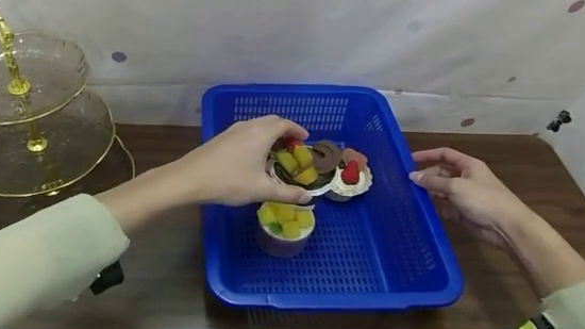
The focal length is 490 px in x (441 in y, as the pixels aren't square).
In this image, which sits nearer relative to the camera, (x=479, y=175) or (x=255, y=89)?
(x=479, y=175)

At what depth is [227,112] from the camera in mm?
707

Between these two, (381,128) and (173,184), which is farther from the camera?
(381,128)

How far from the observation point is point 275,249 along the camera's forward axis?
2.170ft

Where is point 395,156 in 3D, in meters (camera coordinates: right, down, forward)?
(0.132, -0.014, 0.685)

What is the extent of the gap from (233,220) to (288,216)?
9.2 centimetres

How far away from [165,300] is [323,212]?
0.245 metres

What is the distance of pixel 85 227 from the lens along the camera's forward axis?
1.192 feet

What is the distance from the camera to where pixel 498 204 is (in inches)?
22.50

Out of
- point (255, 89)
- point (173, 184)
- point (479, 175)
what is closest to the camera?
point (173, 184)

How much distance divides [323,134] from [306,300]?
1.045ft

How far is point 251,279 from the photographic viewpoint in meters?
0.635

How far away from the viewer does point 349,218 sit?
28.20 inches

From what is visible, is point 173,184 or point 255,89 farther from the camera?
point 255,89

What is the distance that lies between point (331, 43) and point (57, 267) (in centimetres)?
45.1

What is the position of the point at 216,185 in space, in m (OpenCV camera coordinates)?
(-0.065, 0.021, 0.431)

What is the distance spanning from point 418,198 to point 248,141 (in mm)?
268

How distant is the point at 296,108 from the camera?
75.7 cm

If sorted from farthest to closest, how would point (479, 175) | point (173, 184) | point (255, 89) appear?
point (255, 89)
point (479, 175)
point (173, 184)

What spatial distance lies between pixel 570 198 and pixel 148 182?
2.116 feet

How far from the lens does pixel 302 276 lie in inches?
25.55

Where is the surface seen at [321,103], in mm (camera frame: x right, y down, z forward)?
(44, -102, 758)

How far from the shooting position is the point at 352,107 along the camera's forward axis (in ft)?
2.487
